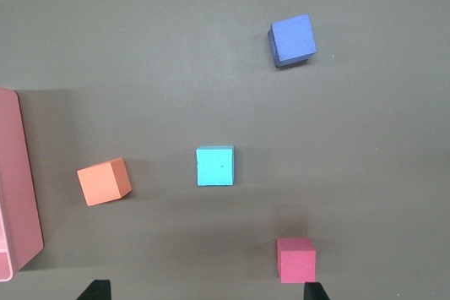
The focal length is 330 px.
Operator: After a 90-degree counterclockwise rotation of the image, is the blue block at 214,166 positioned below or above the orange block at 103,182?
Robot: above
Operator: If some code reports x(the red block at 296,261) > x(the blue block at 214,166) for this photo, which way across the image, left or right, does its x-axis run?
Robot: right
